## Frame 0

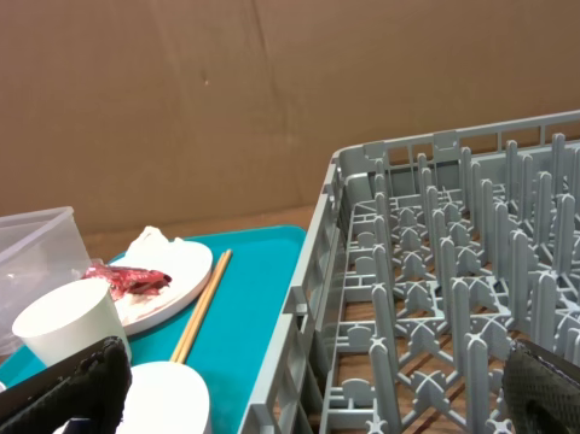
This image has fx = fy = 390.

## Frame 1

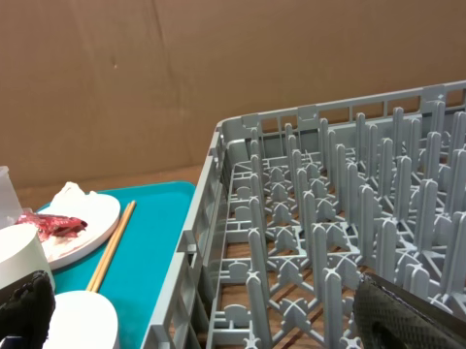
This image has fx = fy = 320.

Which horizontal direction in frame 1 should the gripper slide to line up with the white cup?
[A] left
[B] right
A
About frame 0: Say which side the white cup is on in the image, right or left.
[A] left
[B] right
A
